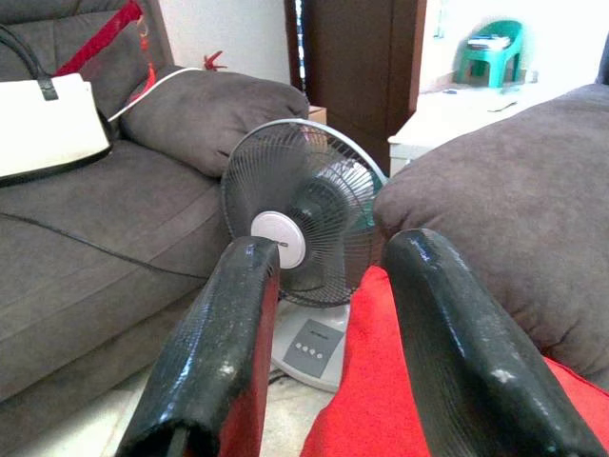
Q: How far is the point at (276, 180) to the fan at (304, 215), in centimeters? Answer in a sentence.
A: A string stretched from the point at (276, 180) to the fan at (304, 215) would measure 7.2cm.
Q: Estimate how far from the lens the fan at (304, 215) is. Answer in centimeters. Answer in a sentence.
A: From the viewpoint of this photo, the fan at (304, 215) is 60.7cm away.
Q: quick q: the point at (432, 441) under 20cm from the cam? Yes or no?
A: Yes.
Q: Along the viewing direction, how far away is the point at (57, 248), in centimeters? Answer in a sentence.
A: The range from the camera to the point at (57, 248) is 60.1cm.
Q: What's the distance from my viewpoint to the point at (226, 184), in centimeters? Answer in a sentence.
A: The range from the camera to the point at (226, 184) is 68.3cm.
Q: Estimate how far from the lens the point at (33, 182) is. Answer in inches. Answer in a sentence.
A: The camera is separated from the point at (33, 182) by 27.9in.
